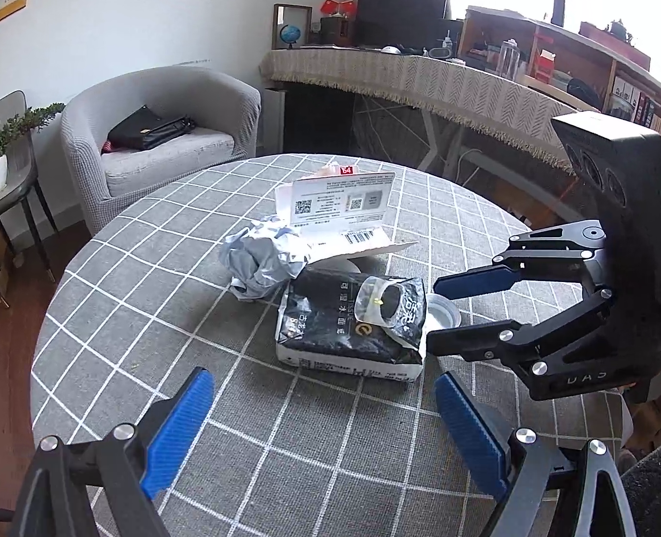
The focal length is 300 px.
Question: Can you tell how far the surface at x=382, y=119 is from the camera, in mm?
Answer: 1472 mm

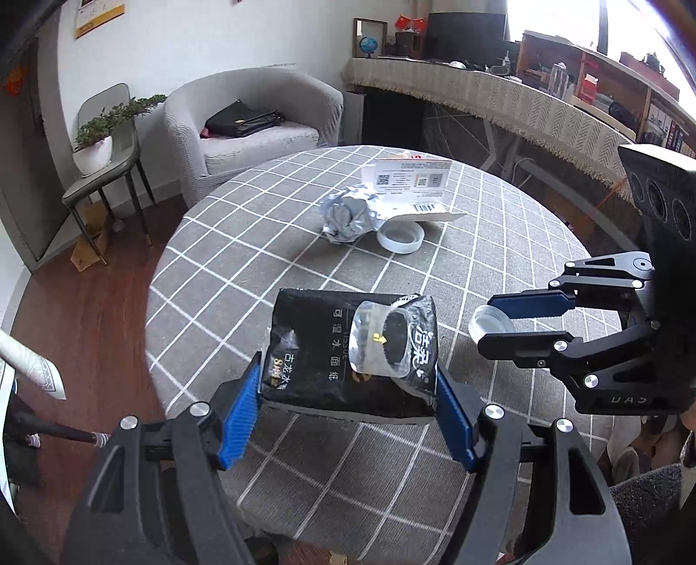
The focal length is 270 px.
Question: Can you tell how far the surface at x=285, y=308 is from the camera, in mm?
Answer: 113 mm

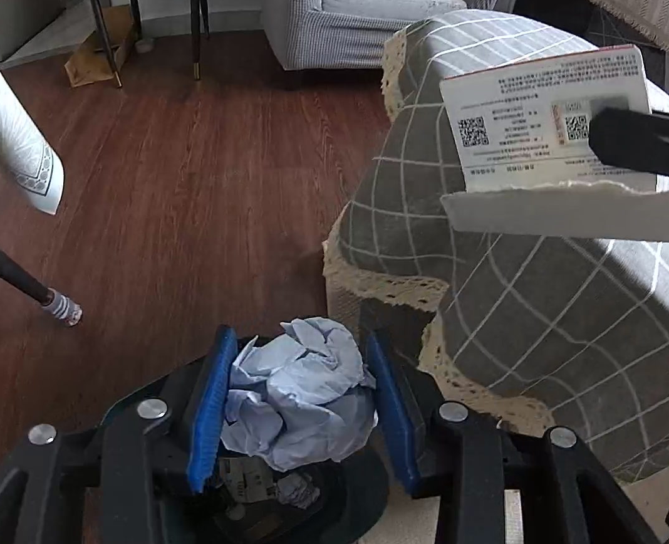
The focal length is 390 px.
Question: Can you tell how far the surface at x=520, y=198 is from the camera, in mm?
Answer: 116 mm

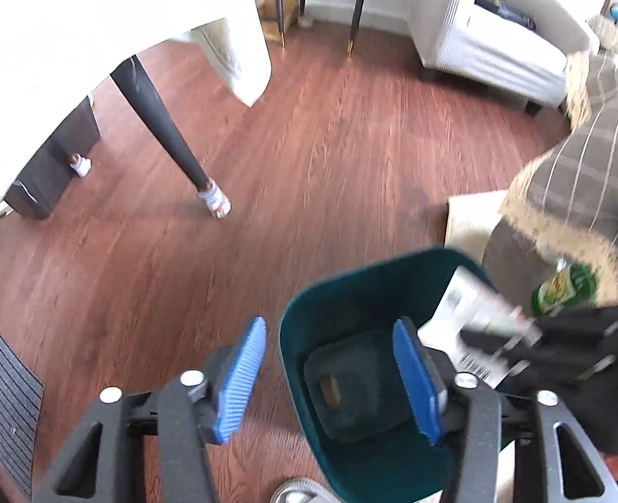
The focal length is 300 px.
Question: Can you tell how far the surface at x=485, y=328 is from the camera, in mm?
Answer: 169 mm

